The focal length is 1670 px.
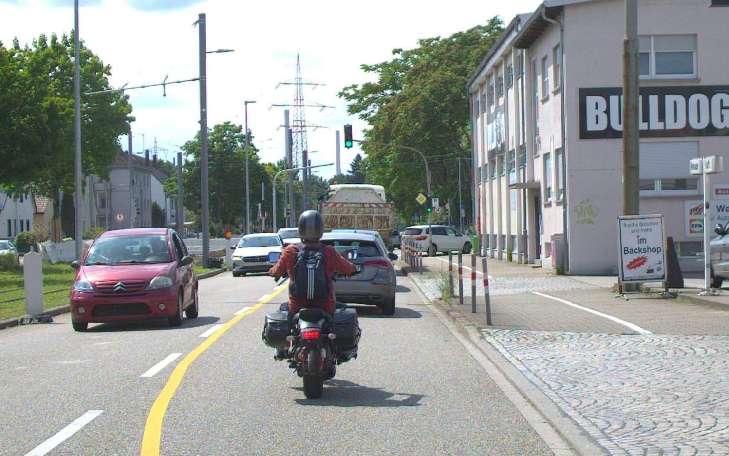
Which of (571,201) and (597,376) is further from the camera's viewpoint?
(571,201)

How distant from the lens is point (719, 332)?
70.3 ft

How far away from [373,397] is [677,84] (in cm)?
3276

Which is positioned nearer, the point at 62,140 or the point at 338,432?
the point at 338,432

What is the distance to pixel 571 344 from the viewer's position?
20.4 m

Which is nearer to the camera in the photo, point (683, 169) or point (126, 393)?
point (126, 393)

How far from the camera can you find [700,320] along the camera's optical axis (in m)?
23.5

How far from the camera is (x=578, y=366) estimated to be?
17557 millimetres

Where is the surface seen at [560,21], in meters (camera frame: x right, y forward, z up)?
(5.77, 49.09, 6.03)

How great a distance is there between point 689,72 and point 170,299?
80.7 ft

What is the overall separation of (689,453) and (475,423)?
2.50m

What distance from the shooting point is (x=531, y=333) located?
72.6 feet

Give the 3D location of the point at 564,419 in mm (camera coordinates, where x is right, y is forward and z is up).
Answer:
(1565, 13007, -1484)

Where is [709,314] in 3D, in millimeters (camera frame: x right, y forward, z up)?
(5053, 24378, -1265)

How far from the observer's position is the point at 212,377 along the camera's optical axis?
16.5 m

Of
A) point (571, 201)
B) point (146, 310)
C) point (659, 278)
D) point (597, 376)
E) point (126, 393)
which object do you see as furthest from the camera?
point (571, 201)

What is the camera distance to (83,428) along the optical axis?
40.8ft

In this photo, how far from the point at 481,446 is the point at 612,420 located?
5.23ft

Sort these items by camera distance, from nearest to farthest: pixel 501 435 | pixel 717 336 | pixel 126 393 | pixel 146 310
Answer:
pixel 501 435 → pixel 126 393 → pixel 717 336 → pixel 146 310

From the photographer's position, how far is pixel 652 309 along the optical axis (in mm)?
26624

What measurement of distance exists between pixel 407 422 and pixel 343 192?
4909 centimetres

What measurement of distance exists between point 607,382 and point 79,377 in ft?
17.2

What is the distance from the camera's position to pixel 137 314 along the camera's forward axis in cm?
2535
